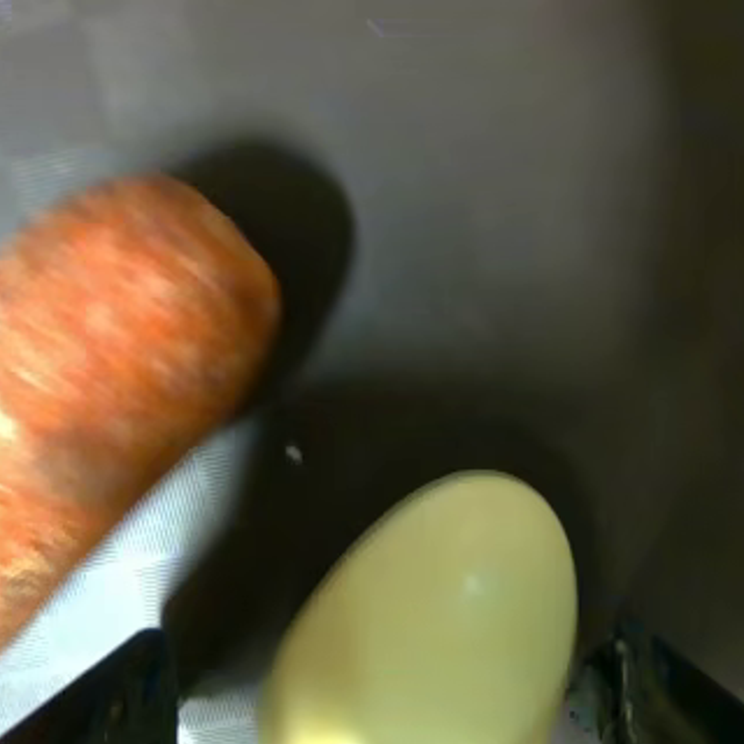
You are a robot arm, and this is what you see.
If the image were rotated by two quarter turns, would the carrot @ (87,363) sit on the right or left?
Right

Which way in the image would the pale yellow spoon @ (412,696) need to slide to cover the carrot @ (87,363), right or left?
Left

